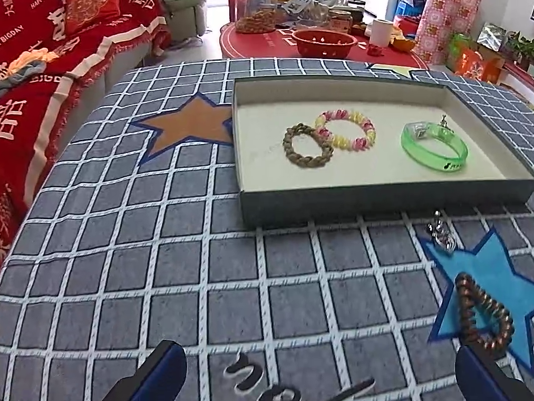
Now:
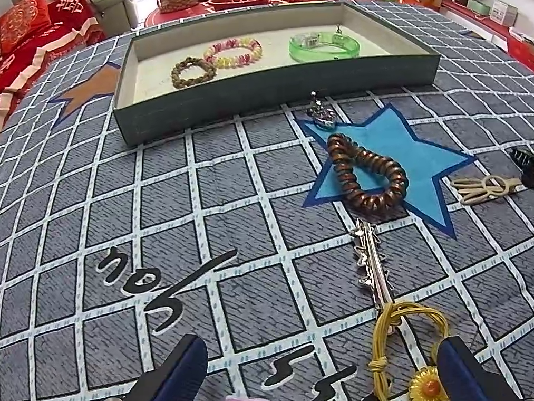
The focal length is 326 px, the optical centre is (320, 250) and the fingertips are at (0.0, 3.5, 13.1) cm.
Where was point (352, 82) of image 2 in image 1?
[464, 197]
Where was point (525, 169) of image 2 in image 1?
out of view
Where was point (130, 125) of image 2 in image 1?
[254, 208]
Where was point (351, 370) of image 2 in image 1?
out of view
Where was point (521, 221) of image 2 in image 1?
out of view
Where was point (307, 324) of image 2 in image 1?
out of view
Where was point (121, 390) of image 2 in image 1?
out of view
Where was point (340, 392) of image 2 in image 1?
out of view
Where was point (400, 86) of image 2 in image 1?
[501, 204]
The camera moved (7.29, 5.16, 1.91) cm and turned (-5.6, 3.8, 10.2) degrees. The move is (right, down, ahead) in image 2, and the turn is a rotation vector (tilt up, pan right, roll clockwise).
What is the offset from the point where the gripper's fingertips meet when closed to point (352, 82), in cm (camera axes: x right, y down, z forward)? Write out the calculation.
Same point in image 1: (464, 197)
Lens distortion: too large to triangulate
Estimated depth ≈ 25.1 cm
Right of the camera ≈ 2.7 cm
Down from the camera ≈ -14.3 cm
From the fingertips = (right, down, depth) - fingertips = (2.7, -14.3, 25.1) - (0.0, 3.5, 13.1) = (2.7, -17.8, 12.0) cm
Between the fingers? no
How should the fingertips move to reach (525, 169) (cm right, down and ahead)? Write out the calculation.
Same point in image 1: out of view, so can't triangulate
Estimated depth ≈ 20.6 cm
Right of the camera ≈ 15.5 cm
Down from the camera ≈ -6.2 cm
From the fingertips = (right, down, depth) - fingertips = (15.5, -6.2, 20.6) - (0.0, 3.5, 13.1) = (15.5, -9.7, 7.5) cm
Between the fingers? no
